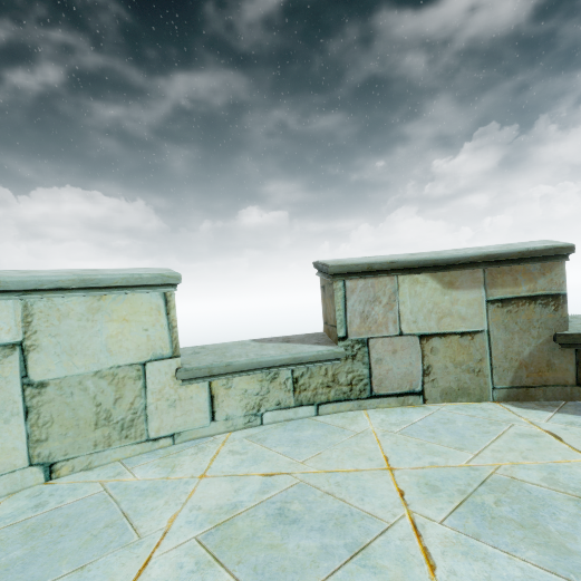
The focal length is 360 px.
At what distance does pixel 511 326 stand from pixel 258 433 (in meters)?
2.54

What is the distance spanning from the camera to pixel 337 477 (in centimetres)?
216

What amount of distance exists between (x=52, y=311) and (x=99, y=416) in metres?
0.84

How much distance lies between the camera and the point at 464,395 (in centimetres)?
342

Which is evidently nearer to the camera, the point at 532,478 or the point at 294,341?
the point at 532,478

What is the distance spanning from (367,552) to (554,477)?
1.27 m

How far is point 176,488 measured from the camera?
2.18 m

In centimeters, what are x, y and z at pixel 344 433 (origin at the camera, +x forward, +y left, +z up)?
(287, -44, -119)

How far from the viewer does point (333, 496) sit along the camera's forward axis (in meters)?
1.95

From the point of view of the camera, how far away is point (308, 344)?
140 inches

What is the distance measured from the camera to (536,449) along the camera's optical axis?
91.3 inches

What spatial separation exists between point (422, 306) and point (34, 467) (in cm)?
340

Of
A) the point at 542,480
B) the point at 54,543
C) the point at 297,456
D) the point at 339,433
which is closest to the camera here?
the point at 54,543

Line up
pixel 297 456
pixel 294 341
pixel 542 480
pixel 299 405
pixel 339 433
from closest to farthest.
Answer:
1. pixel 542 480
2. pixel 297 456
3. pixel 339 433
4. pixel 299 405
5. pixel 294 341

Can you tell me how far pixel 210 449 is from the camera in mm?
2749

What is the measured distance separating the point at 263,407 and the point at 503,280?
2.54m

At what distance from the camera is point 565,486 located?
1.87 metres

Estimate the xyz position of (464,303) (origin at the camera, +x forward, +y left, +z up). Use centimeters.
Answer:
(342, -167, -15)

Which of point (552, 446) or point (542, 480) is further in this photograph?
point (552, 446)

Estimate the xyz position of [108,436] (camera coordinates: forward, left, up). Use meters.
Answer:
(2.65, 1.39, -1.12)

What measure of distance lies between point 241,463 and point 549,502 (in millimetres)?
1823

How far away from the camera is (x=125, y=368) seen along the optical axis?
9.03 ft

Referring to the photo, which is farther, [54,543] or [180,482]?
[180,482]
